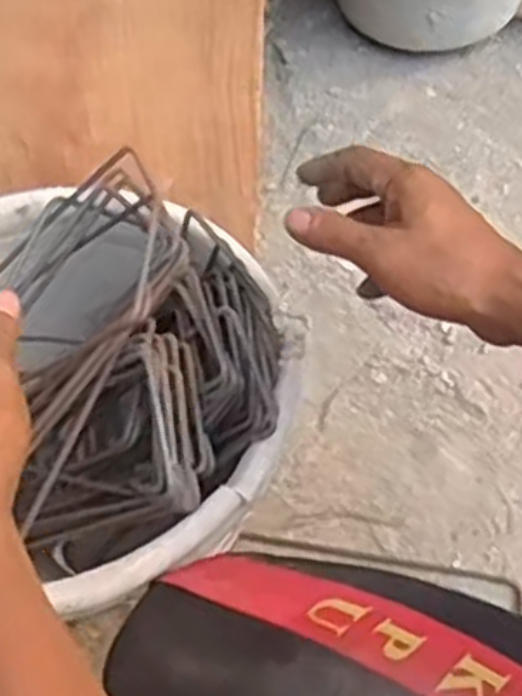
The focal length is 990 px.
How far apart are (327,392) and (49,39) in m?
0.37

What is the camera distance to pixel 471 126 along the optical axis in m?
0.98

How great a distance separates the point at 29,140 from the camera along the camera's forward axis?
33.22 inches

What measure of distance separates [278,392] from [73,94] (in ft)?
1.14

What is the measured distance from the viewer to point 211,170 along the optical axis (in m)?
0.84

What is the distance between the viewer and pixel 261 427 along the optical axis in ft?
2.03

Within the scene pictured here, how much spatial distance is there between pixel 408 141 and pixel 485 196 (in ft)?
0.34

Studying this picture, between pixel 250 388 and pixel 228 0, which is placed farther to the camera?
pixel 228 0

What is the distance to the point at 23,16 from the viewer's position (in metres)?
0.81

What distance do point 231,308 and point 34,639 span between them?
332mm

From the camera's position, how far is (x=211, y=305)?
0.67 m

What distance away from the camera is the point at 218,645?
556mm

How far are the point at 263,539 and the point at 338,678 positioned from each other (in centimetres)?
32.8

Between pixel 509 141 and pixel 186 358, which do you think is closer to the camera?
pixel 186 358

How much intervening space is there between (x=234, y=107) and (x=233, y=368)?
0.904 ft

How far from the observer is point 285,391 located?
0.64 m

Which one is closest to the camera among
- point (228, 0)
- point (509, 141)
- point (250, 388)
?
point (250, 388)

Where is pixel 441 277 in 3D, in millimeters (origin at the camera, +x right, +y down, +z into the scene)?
(90, -35, 486)

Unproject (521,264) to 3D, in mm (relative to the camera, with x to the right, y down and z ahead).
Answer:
(128, -41, 476)

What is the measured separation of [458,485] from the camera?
2.778 feet

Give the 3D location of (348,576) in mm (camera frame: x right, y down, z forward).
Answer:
(53, 135, 584)

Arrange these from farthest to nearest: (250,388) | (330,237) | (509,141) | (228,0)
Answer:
(509,141) > (228,0) > (250,388) > (330,237)

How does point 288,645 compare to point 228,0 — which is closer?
point 288,645
